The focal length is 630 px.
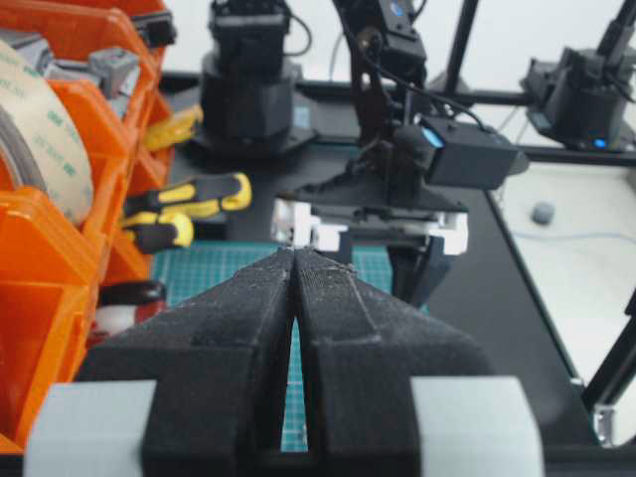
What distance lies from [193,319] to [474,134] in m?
0.314

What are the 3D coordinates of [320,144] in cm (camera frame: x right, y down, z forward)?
(1.8, -11.9, 83.4)

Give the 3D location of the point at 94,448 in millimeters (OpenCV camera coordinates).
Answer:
(-17, 17, 49)

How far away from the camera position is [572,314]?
5.471ft

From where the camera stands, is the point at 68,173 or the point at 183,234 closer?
the point at 68,173

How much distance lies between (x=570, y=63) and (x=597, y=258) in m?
1.172

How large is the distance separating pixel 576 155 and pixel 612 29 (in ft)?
0.563

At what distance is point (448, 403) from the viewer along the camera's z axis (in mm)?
50

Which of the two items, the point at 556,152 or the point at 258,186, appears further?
the point at 556,152

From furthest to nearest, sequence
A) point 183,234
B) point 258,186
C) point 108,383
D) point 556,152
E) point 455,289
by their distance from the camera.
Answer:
1. point 556,152
2. point 258,186
3. point 455,289
4. point 183,234
5. point 108,383

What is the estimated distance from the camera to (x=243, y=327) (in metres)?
0.068

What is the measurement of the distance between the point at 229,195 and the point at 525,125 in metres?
0.630

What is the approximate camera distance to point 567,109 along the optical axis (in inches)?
33.87

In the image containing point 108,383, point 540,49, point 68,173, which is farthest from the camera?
point 540,49

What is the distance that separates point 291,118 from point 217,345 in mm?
772

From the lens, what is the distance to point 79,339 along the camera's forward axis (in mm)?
330

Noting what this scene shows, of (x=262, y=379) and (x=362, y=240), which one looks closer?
(x=262, y=379)

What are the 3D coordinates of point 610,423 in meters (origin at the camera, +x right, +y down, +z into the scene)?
(0.258, 0.161, 0.534)

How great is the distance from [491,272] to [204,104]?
1.290 feet

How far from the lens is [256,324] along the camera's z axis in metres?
0.069

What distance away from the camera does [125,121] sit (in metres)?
0.487

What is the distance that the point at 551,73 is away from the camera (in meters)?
0.934

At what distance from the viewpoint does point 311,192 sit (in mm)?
387
